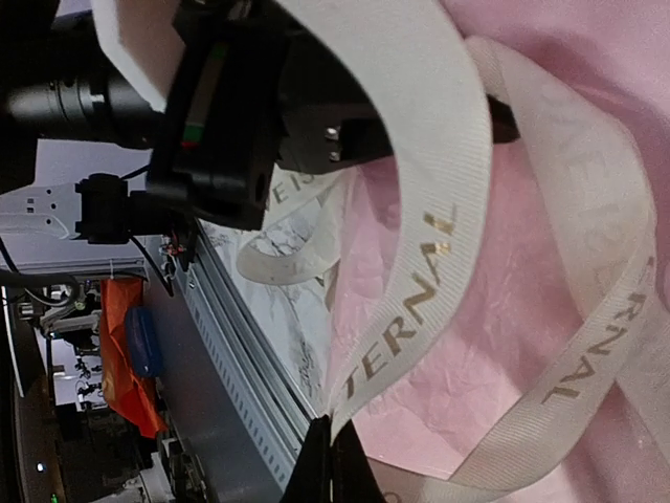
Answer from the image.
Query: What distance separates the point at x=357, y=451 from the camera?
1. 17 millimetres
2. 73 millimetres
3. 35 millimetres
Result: 2. 73 millimetres
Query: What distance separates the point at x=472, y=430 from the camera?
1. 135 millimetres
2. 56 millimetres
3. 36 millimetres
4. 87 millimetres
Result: 1. 135 millimetres
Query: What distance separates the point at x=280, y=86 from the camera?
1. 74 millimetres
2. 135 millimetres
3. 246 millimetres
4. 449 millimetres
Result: 1. 74 millimetres
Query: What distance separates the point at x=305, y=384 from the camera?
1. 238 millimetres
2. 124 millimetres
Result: 1. 238 millimetres
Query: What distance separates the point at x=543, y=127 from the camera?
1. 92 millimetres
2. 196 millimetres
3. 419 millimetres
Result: 1. 92 millimetres
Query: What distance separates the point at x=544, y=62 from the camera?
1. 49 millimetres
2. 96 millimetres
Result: 2. 96 millimetres
